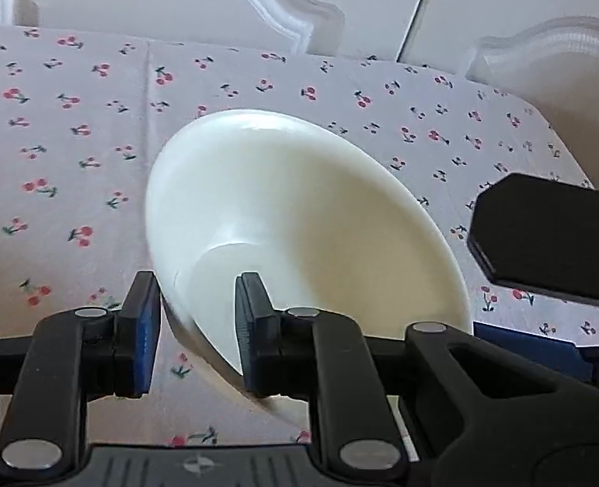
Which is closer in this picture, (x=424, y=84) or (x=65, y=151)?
(x=65, y=151)

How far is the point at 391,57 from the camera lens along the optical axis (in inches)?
16.32

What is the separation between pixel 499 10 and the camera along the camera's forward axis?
39.3cm

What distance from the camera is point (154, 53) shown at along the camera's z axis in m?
0.35

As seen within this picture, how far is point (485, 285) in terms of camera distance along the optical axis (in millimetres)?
290

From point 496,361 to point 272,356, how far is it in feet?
0.13

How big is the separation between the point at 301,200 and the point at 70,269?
11.5cm

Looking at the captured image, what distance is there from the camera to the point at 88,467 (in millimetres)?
60

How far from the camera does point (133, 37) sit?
35.4cm

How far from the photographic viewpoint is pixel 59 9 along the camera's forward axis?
344 mm

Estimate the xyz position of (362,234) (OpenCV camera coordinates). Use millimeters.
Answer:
(18, -2, 168)

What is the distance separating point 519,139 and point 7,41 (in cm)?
36.8

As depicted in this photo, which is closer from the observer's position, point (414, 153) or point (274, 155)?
point (274, 155)

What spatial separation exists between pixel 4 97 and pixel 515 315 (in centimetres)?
30.0

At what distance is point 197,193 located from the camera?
0.15 m

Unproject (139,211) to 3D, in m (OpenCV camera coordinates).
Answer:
(-0.073, -0.014, 0.258)

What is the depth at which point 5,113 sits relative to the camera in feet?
0.90

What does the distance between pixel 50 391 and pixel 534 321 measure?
26.3 cm

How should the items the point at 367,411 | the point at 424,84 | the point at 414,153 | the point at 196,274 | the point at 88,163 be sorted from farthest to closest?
the point at 424,84 → the point at 414,153 → the point at 88,163 → the point at 196,274 → the point at 367,411

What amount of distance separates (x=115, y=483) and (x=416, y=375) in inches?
2.15

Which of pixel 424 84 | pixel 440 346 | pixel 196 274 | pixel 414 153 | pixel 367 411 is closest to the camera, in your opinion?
pixel 367 411

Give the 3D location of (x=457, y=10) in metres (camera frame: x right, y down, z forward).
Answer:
(0.122, -0.166, 0.390)

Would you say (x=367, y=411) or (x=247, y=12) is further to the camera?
(x=247, y=12)
